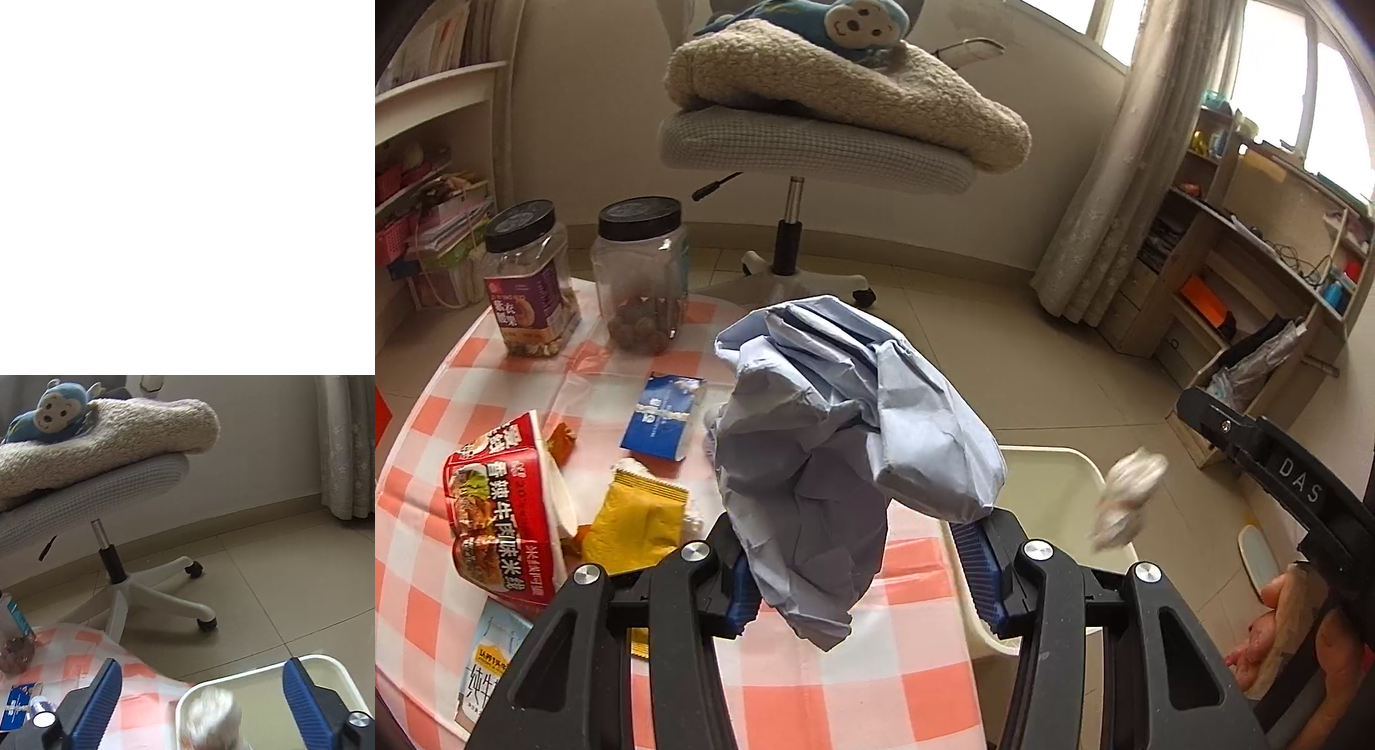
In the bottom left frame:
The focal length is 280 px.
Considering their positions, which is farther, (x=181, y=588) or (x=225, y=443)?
(x=225, y=443)

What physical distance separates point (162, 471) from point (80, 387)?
0.270 metres

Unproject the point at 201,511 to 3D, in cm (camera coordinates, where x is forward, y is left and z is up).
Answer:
(131.8, -6.5, 23.8)

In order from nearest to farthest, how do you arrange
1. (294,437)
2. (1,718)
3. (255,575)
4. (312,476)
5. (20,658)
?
(1,718), (20,658), (255,575), (294,437), (312,476)

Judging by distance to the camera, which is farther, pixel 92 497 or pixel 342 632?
pixel 342 632

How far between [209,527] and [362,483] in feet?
2.450

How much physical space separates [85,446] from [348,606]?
802 mm

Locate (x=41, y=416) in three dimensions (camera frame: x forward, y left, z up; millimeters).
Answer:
(467, 297, 304)

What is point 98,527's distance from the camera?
2.532 feet

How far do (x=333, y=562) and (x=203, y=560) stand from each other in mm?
520

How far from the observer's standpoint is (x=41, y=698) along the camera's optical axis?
14.33 inches

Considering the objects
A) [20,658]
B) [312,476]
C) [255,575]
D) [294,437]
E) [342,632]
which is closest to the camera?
[20,658]

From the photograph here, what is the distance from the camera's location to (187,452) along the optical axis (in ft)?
1.887

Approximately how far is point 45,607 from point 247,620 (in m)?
0.913

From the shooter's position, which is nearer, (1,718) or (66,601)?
(1,718)

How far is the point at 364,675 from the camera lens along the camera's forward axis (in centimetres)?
54.2

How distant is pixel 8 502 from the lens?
1.609ft

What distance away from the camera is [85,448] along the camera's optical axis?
0.466 metres

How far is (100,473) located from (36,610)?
951 millimetres

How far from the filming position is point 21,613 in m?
0.484

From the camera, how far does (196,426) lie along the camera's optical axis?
20.51 inches

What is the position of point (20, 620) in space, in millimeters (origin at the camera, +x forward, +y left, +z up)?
(472, 324, -103)

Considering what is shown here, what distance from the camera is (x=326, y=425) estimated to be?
1.012 m
